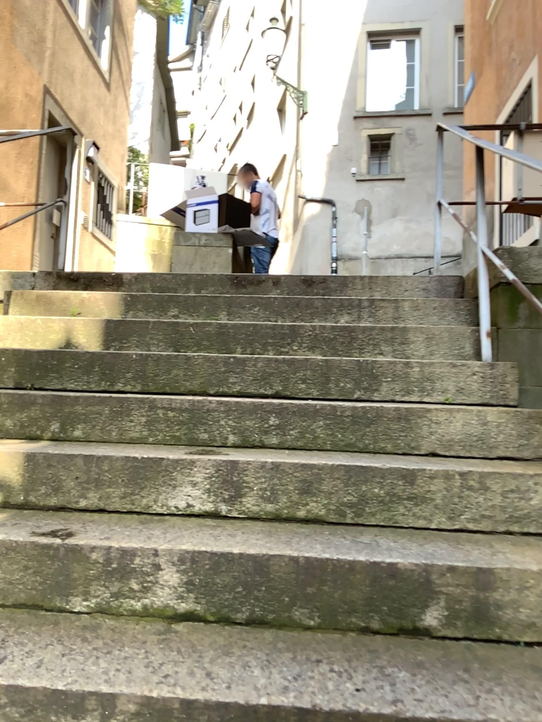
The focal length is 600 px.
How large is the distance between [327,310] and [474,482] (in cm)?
138

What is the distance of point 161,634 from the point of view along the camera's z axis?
50.3 inches

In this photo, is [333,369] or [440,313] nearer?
[333,369]

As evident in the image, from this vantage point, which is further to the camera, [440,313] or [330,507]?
[440,313]

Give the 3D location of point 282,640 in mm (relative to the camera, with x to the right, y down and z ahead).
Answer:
(21, 594, 1264)

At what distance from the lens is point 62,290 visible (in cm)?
318

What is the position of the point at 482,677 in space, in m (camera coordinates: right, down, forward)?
(0.40, 0.60, 1.14)

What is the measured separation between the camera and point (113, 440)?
1.97 meters

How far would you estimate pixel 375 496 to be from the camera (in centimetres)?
166

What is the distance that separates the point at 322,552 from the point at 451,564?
0.29 meters

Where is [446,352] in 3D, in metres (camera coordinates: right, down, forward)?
(0.72, -0.03, 2.47)

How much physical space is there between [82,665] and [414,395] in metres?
1.46

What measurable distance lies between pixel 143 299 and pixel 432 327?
142 centimetres

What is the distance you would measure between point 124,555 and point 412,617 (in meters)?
0.67

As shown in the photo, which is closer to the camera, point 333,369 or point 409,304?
point 333,369

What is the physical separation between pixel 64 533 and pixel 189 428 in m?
0.63

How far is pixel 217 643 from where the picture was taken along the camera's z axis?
1.24 metres

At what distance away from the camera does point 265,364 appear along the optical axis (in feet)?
7.97

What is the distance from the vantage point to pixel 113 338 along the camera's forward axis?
2.61m

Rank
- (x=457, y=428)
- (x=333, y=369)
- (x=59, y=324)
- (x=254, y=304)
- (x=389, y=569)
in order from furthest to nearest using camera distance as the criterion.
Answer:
(x=254, y=304)
(x=59, y=324)
(x=333, y=369)
(x=457, y=428)
(x=389, y=569)

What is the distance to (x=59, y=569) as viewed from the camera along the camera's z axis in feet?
4.60

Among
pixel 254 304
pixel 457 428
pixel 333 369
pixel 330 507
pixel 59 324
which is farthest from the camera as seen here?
pixel 254 304

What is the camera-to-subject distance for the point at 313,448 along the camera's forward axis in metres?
1.94
